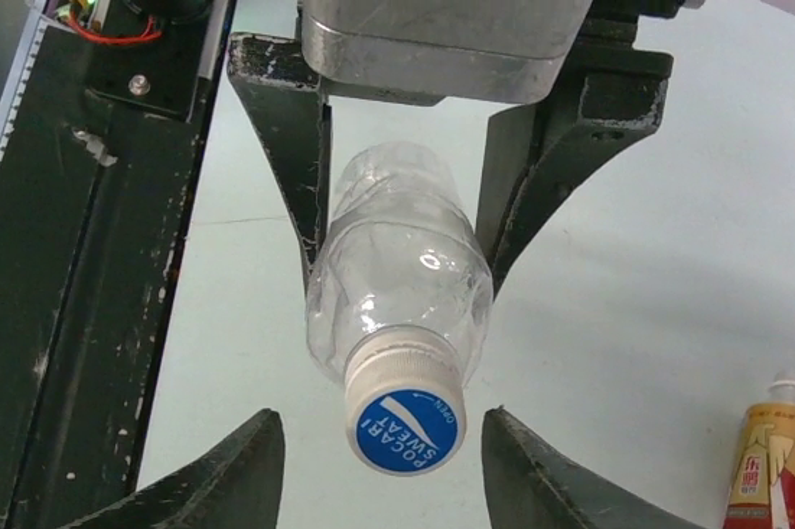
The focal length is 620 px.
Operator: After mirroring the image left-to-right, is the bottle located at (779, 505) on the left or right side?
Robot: left
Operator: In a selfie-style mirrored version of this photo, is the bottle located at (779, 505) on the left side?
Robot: yes
